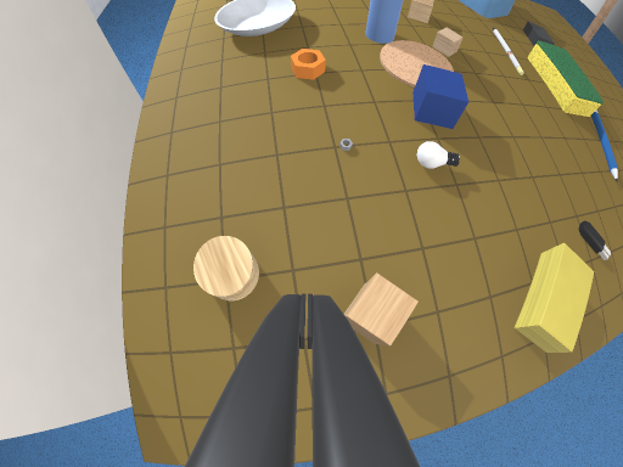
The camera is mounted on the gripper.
Q1. Along the gripper's axis, how far is the cylinder @ (225,268) ahead of the jaws? A rough figure will do.
A1. about 6 cm

Q2. So is the coaster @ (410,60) left of the fingers, or right of them?
A2. right

Q3. In the gripper's frame of reference, is the bulb up or down from the jaws' axis, and how much? A rough figure will do.
A3. 5 cm up

